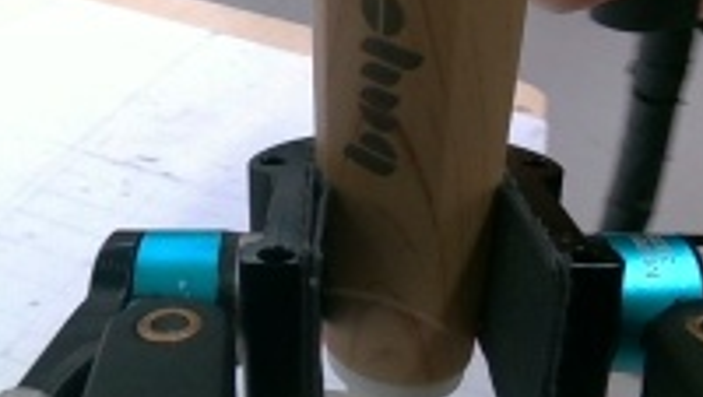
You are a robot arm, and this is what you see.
**Does pixel (272, 103) appear closer to the camera than pixel (335, 79) in this picture? Reply YES or NO.**
NO

**Does pixel (500, 96) appear closer to the camera than pixel (177, 370) in this picture? Reply YES or NO.**
NO

**Does pixel (297, 100) appear closer to the camera than pixel (121, 268) in this picture? Reply YES or NO.**
NO

**What's the range from the camera to pixel (370, 124)?**
about 8.8 centimeters

**What's the 3D distance pixel (121, 268) to pixel (335, 79)?**
about 3.2 centimeters

**What is the true 3D distance from pixel (370, 124) to pixel (297, 100)?**
about 40.4 centimeters

